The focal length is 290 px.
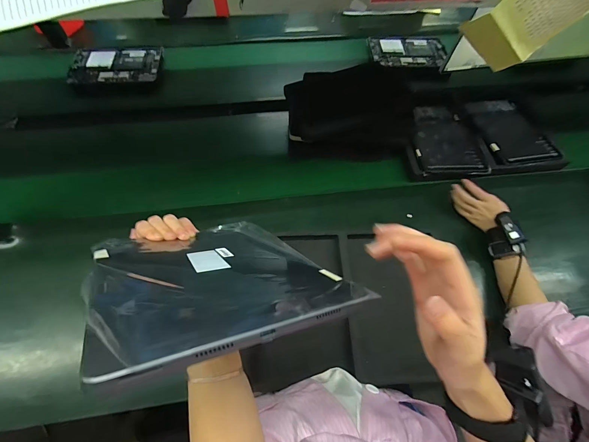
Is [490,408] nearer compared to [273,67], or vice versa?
[490,408]

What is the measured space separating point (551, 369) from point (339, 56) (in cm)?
108.9

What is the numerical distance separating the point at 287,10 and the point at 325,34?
0.601 ft

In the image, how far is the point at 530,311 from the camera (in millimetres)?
540

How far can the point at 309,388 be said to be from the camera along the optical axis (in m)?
0.42

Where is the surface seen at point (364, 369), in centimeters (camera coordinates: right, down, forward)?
(12.7, 27.1, 53.4)

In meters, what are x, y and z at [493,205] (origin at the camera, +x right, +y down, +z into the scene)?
(0.445, -0.034, 0.654)

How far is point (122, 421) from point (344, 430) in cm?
96.5

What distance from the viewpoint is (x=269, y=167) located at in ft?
2.63

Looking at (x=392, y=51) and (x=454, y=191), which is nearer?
(x=454, y=191)

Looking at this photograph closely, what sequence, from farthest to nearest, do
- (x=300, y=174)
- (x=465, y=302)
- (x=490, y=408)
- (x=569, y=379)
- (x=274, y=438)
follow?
(x=300, y=174) → (x=569, y=379) → (x=274, y=438) → (x=490, y=408) → (x=465, y=302)

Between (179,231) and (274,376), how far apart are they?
1.094ft

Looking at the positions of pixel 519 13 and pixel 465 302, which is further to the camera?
pixel 519 13

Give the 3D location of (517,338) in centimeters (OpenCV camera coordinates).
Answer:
(41.9, 22.0, 55.0)

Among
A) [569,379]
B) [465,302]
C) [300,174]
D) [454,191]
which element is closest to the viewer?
[465,302]

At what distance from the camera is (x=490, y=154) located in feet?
2.56

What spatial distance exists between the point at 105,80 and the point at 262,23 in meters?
0.68

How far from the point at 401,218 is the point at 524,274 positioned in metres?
0.27

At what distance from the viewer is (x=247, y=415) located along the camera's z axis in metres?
0.31

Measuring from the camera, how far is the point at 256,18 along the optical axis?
1198 millimetres

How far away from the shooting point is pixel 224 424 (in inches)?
11.62

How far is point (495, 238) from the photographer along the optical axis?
0.64 metres

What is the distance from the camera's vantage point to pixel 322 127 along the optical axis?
76.2 centimetres
